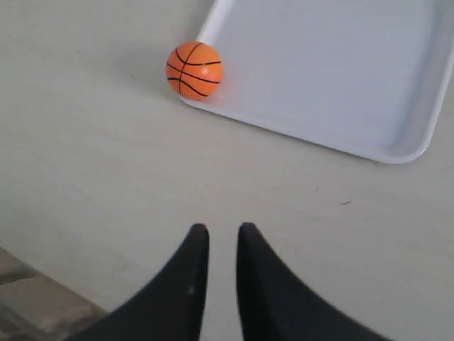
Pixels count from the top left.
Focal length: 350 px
**Width across the orange ball at x=194, y=69, please. Use mm. Number only.**
57

**Distance from the white tray at x=397, y=153 to the orange ball at x=194, y=69? Use mm. Number only.**
202

